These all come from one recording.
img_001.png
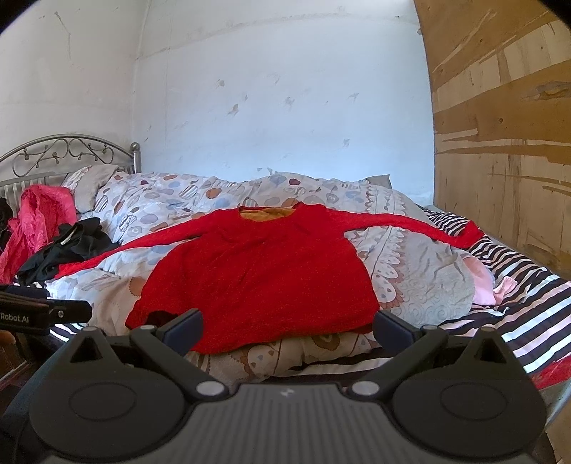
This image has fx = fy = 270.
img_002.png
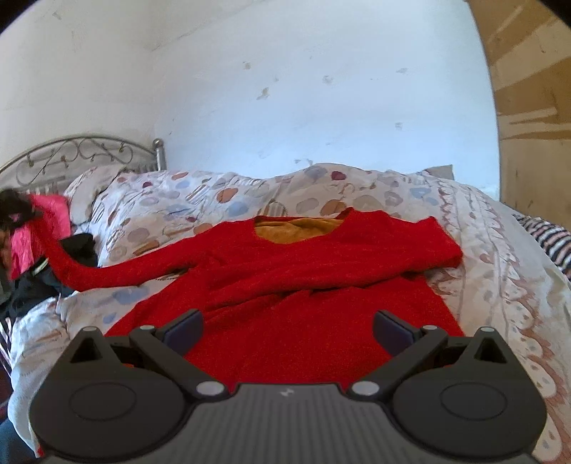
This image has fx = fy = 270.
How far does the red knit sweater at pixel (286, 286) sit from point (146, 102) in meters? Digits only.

2.13

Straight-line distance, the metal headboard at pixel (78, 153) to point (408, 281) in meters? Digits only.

1.79

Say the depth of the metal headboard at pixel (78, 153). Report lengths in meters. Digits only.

1.17

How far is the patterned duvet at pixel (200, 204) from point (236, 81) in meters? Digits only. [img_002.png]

1.23

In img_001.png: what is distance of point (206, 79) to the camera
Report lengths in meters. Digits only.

1.65

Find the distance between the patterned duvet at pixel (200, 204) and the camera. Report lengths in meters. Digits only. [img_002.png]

0.71

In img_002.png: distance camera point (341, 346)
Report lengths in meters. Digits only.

0.19

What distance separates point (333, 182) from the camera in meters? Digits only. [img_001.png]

1.01

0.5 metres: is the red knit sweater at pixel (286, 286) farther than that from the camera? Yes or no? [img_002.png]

no

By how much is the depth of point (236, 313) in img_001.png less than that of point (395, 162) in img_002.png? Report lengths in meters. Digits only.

1.01

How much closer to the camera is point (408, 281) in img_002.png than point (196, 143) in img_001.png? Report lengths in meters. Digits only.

1.54

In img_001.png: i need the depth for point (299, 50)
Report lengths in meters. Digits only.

1.48

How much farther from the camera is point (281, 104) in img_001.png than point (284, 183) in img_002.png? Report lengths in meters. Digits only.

0.94

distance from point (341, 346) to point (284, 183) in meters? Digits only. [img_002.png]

0.56

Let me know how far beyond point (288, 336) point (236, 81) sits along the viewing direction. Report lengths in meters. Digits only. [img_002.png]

1.26

